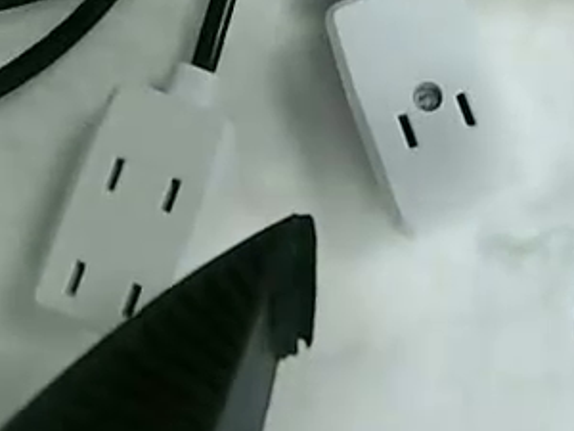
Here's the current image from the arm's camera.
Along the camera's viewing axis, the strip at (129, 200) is 17.5 centimeters out.
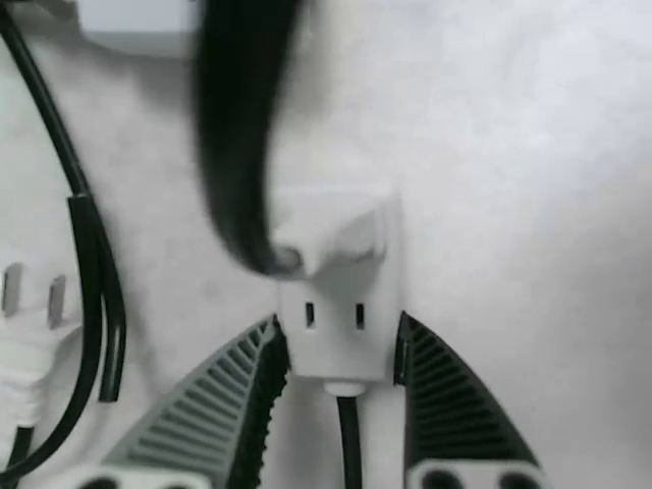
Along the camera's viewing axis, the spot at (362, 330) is 10.8 centimeters out.
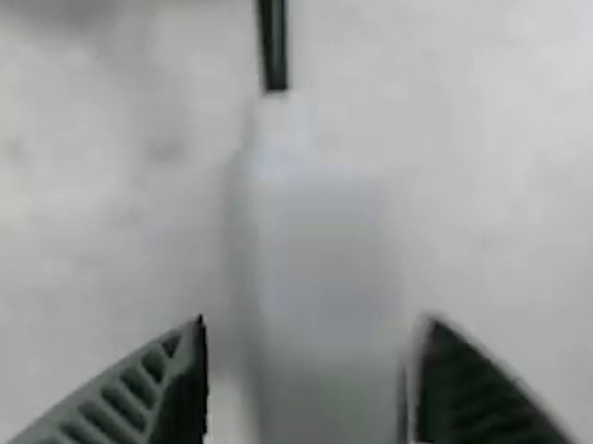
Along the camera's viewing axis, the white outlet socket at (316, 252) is 12.2 centimeters out.
